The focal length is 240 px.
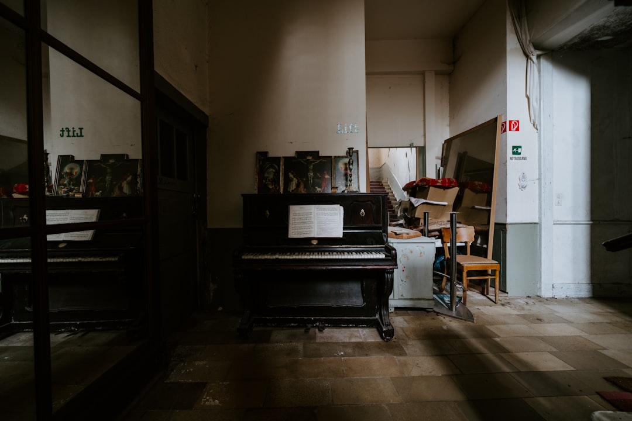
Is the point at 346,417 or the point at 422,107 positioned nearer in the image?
the point at 346,417

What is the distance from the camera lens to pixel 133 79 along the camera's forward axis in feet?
6.43

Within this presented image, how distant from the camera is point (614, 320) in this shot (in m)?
2.79

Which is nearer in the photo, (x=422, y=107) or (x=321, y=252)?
(x=321, y=252)

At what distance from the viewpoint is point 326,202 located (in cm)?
256

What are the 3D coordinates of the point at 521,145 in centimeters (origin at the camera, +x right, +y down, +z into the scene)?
(305, -96, 354)

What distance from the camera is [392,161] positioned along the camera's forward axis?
10.8 meters

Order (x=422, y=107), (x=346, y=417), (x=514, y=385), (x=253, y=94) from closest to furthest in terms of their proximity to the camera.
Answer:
(x=346, y=417) < (x=514, y=385) < (x=253, y=94) < (x=422, y=107)

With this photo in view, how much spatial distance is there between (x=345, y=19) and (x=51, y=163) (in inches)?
132

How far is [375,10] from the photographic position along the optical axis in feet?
13.7

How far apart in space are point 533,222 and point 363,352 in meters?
3.30

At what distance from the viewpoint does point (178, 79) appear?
2.54 meters

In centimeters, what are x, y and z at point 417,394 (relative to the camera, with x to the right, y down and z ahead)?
(72, 130, 168)

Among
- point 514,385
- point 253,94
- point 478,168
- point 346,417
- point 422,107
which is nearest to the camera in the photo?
point 346,417

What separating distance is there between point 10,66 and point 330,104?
263cm

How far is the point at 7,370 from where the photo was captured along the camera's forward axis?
60.4 inches

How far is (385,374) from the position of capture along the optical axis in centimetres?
189

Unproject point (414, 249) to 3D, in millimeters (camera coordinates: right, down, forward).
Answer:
(1221, 489, 2949)

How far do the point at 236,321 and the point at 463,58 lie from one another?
19.7ft

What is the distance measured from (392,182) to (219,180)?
8397 millimetres

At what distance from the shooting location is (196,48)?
287 centimetres

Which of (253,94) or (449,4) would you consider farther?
(449,4)

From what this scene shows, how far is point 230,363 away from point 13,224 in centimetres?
171
